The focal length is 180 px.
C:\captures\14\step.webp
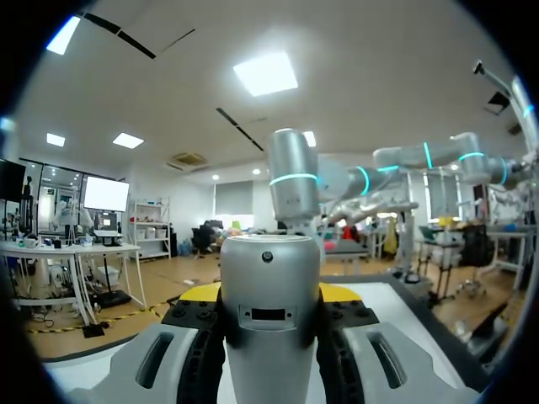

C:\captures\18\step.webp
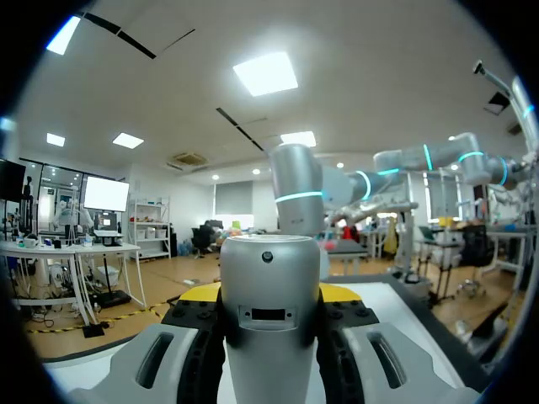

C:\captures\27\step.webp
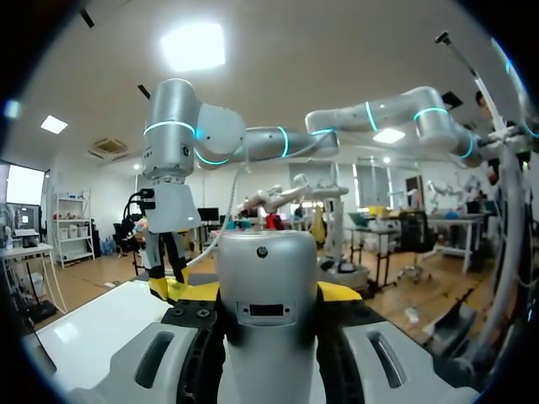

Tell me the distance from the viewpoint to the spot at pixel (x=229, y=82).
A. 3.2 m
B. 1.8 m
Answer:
B
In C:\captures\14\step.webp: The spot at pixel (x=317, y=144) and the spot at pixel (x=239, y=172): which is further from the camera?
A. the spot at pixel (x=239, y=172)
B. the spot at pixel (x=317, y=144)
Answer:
A
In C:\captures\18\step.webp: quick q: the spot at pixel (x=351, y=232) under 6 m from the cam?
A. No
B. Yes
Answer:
B
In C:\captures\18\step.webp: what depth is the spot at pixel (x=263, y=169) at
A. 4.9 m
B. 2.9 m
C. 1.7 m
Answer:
A
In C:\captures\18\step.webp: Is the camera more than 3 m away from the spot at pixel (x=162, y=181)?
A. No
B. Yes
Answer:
B
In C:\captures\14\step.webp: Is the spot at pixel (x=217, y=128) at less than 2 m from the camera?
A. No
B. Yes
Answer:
A
